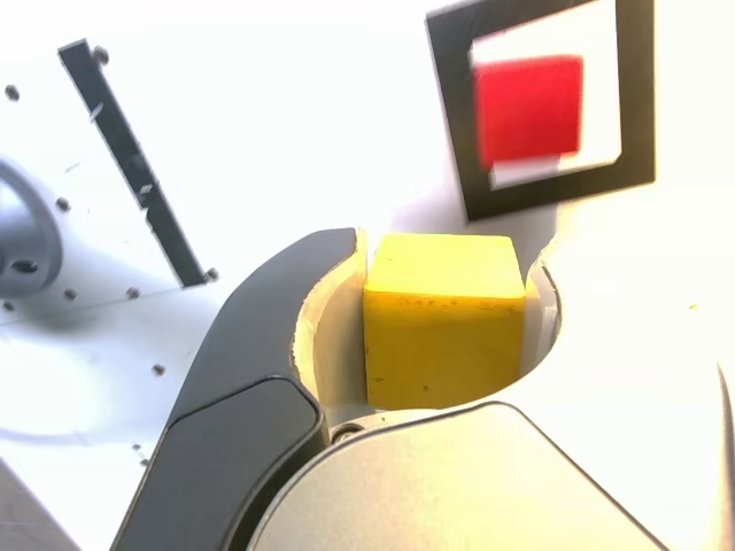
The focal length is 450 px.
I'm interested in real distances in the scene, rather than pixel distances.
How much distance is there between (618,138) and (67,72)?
29.3 centimetres

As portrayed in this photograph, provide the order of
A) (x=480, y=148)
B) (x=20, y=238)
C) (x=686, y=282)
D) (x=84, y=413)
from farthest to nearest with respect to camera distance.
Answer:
(x=84, y=413) → (x=20, y=238) → (x=686, y=282) → (x=480, y=148)

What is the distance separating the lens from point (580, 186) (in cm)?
23.2

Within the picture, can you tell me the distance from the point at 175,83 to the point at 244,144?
0.154ft

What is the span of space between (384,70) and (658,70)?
12.6 cm

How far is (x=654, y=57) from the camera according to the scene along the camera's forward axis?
201mm

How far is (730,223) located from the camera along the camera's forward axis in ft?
0.753

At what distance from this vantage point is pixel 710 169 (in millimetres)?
219

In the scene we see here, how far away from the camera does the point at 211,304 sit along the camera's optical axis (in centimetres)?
30.4

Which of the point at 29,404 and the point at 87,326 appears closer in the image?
the point at 87,326

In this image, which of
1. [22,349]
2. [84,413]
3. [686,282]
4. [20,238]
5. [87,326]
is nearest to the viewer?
[686,282]

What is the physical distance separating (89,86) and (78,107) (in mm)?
15

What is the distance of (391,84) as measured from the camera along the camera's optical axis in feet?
0.730

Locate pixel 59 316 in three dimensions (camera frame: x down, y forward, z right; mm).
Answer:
(30, 330, -227)

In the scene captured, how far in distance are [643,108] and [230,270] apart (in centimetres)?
24.4

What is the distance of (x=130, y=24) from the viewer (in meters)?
0.228

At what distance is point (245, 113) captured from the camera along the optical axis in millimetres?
240

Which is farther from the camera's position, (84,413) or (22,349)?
(84,413)

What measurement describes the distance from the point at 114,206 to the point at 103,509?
33.7 centimetres

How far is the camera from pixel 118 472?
410mm

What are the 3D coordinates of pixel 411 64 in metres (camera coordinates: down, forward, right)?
(-0.103, 0.217, 0.023)

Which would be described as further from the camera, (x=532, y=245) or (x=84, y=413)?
(x=84, y=413)

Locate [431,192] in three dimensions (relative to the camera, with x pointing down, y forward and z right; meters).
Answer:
(-0.046, 0.245, 0.037)
